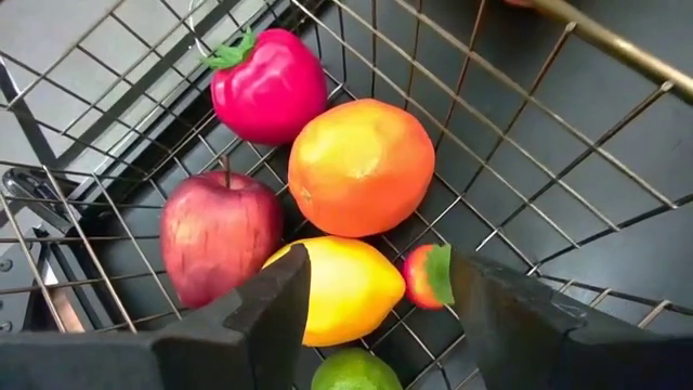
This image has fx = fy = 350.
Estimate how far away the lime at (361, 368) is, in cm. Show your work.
Real size ≈ 3.7 cm
Edges: (317, 368), (391, 368)
Size in the image = 391 - 317 = 74 px
Depth = focal length × real size / size in the image = 350 × 3.7 / 74 = 17.5 cm
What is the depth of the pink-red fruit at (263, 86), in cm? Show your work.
Real size ≈ 6.6 cm
Edges: (224, 123), (307, 47)
Size in the image = √((307 - 224)² + (123 - 47)²) = 113 px
Depth = focal length × real size / size in the image = 350 × 6.6 / 113 = 20.4 cm
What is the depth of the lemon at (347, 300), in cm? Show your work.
Real size ≈ 5.4 cm
Edges: (315, 237), (365, 335)
Size in the image = √((365 - 315)² + (335 - 237)²) = 110 px
Depth = focal length × real size / size in the image = 350 × 5.4 / 110 = 17.2 cm
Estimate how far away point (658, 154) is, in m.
0.195
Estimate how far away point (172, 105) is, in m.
0.259
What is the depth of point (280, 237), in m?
0.196
